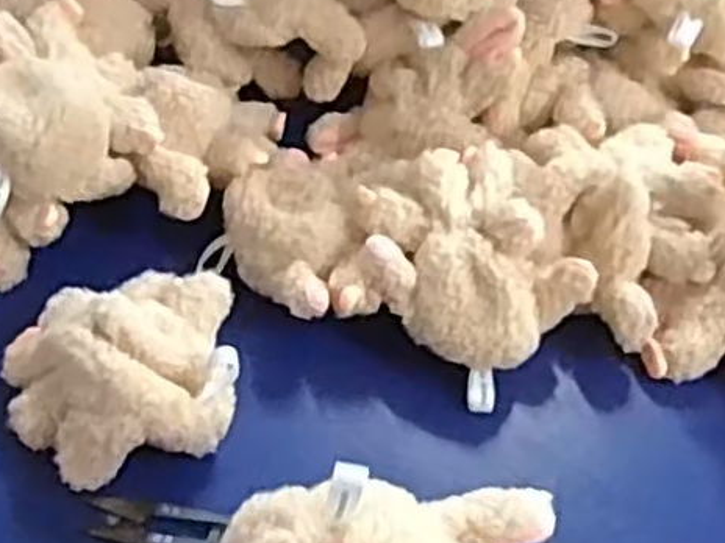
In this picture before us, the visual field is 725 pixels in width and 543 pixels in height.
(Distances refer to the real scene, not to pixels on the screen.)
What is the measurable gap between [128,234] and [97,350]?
0.467 feet

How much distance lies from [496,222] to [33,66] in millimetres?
252

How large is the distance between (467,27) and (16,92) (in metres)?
0.26

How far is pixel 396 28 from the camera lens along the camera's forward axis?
635mm

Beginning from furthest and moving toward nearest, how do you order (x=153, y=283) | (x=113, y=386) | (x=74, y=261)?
(x=74, y=261) > (x=153, y=283) > (x=113, y=386)

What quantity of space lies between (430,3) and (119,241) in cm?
22.6

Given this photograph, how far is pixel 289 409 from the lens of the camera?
53.4 cm

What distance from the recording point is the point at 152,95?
580 mm

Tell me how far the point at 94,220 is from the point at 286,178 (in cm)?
11.2

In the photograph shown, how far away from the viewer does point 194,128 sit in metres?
0.59

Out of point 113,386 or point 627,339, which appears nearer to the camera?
point 113,386

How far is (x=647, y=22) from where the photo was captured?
64.2 cm

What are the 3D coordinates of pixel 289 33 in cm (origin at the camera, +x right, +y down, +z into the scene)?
(-4.3, -14.2, 62.0)

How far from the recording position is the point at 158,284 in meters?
0.53

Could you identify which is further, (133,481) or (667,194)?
(667,194)

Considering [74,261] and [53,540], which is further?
[74,261]

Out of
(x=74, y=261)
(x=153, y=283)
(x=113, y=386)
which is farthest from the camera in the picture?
(x=74, y=261)

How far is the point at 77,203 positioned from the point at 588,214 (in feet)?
0.92

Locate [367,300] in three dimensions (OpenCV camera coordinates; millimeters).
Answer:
(3, 15, 543)

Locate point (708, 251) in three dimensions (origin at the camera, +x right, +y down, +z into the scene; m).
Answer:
(0.184, -0.010, 0.572)

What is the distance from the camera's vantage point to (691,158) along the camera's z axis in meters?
0.61

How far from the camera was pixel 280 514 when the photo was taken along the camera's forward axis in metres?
0.35

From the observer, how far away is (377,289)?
539mm
